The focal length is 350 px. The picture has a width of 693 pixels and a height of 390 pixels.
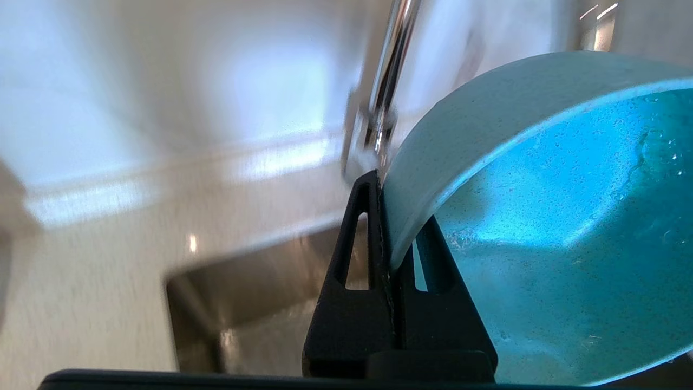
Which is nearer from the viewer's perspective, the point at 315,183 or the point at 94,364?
the point at 94,364

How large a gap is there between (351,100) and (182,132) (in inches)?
7.57

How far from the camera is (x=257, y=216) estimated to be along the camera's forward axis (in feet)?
1.305

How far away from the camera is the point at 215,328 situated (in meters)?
0.463

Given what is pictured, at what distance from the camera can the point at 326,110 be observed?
41.8 centimetres

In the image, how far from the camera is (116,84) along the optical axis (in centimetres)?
30.8

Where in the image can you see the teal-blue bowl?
(551, 216)

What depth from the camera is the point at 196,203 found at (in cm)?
39.7

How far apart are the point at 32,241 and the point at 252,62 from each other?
28.7 cm

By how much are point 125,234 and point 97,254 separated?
31 mm

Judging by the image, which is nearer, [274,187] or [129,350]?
[129,350]

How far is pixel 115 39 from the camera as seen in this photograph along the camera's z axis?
0.285 metres

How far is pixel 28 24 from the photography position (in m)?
0.259

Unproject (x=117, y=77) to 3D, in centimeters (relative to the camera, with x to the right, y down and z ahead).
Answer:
(-20.2, -10.6, 30.5)

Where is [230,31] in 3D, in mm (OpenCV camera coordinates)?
(-106, -152, 316)

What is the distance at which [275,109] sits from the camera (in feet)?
1.280

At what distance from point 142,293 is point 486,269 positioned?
12.26 inches
